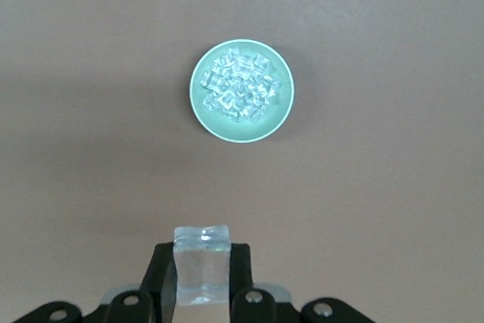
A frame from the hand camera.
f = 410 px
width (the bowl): 13.7 cm.
